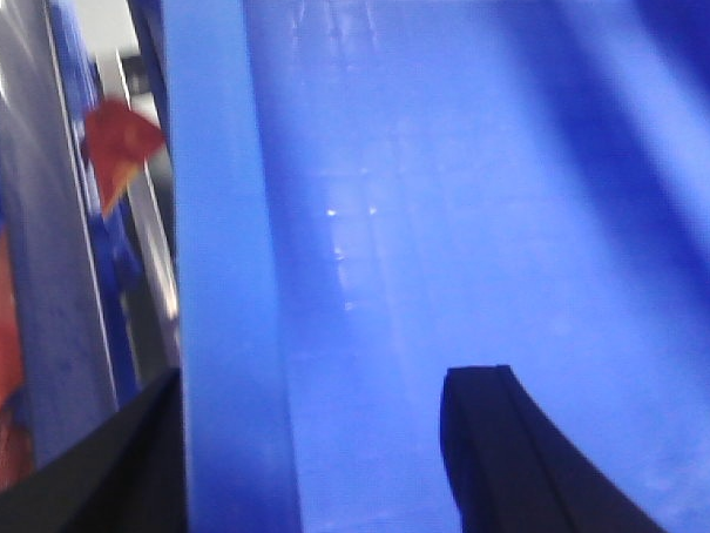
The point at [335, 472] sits 0.241 m from the camera.
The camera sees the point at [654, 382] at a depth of 0.278 m.
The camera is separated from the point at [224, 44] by 0.163 m.
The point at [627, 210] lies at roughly 0.311 m from the camera.
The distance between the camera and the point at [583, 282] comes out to 0.285 m.
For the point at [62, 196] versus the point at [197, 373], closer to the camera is the point at [197, 373].
